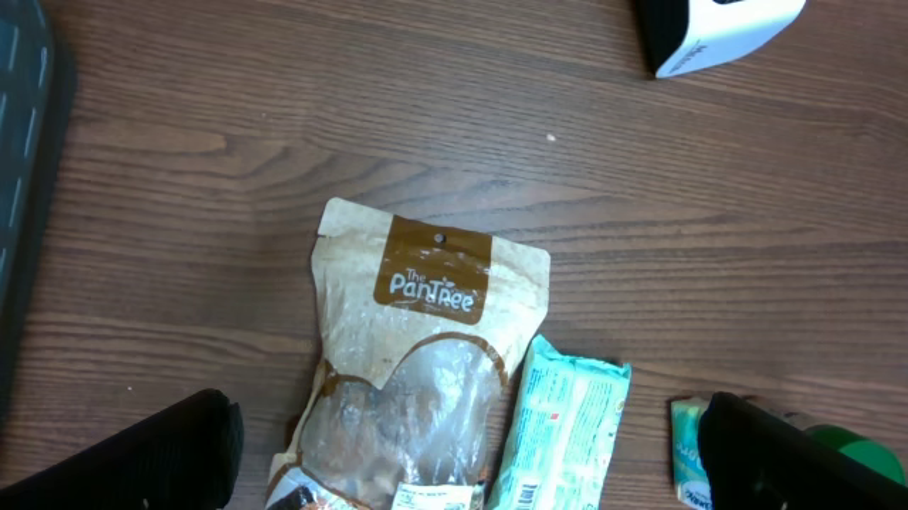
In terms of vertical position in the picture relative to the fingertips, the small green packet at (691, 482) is further down.
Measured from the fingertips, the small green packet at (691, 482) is 312 mm away.
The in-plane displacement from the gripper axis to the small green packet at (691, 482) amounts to 168 mm to the right and 216 mm down.
